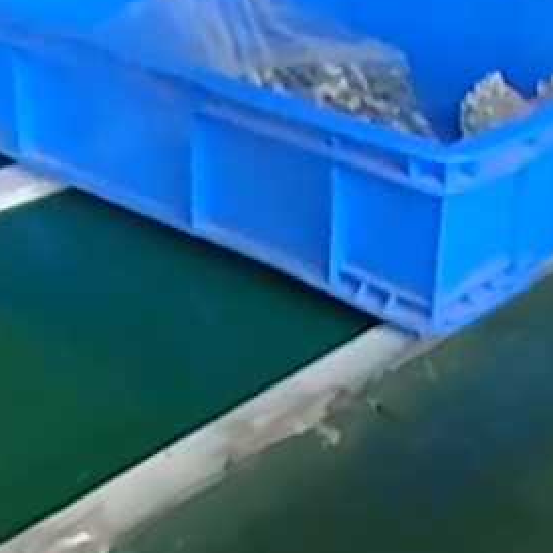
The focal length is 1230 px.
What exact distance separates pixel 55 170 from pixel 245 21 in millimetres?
193

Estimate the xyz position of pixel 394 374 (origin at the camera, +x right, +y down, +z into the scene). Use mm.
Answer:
(64, 53, 673)

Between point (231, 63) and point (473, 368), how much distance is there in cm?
35.4

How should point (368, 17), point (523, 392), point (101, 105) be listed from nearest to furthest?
1. point (523, 392)
2. point (101, 105)
3. point (368, 17)

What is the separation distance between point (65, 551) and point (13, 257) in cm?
46.2

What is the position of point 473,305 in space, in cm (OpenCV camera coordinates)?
(11.7, 1.8, 73.1)

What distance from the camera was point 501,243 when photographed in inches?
29.23

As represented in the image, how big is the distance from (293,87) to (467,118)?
0.144 meters

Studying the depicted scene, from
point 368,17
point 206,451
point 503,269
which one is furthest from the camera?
point 368,17

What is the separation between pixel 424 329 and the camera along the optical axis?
716mm

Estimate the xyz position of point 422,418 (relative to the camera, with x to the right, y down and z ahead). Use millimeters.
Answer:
(76, 74, 646)

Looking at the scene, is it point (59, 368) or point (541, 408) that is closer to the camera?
point (541, 408)

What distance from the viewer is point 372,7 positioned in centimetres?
105.0

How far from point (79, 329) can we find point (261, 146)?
0.293 m

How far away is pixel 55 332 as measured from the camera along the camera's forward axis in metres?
0.994

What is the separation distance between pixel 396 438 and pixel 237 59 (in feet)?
1.348

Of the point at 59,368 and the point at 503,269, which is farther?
the point at 59,368

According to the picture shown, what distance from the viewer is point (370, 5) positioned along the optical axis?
3.446 ft

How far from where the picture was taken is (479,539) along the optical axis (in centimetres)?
56.2

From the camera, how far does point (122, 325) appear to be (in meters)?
0.958

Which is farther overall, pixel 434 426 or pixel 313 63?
pixel 313 63

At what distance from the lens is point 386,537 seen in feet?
1.808

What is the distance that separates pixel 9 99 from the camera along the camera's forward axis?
2.989ft
